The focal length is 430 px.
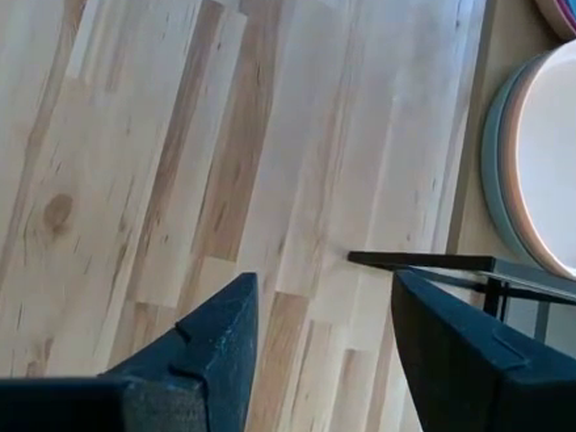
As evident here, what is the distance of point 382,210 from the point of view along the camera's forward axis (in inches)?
18.27

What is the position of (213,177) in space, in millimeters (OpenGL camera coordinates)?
(-68, 35, -389)

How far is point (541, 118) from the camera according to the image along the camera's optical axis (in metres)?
0.313

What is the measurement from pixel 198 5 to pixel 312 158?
0.176 m

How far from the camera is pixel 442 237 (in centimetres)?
49.7

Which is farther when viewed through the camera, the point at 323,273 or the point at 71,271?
the point at 323,273

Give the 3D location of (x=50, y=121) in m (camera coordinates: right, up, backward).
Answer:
(-0.189, 0.075, -0.337)

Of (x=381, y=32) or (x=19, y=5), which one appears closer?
(x=19, y=5)

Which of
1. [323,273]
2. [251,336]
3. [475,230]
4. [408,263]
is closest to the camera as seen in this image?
[251,336]

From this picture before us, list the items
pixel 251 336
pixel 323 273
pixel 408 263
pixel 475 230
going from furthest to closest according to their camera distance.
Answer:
pixel 323 273 > pixel 408 263 > pixel 475 230 > pixel 251 336

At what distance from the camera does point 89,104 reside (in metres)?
0.349

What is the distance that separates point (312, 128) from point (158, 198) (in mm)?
168

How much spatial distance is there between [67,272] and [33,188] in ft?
0.232

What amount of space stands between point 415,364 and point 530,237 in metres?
0.255

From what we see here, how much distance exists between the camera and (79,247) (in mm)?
343

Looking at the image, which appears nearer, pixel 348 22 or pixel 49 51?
pixel 49 51

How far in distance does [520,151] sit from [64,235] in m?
0.352

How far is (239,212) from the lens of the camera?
0.399m

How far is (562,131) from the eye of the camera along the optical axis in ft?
1.066

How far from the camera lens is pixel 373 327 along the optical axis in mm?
455

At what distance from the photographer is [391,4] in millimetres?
476

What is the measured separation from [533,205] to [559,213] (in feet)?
0.099

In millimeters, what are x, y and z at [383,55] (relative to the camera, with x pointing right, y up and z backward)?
(106, 177, -470)
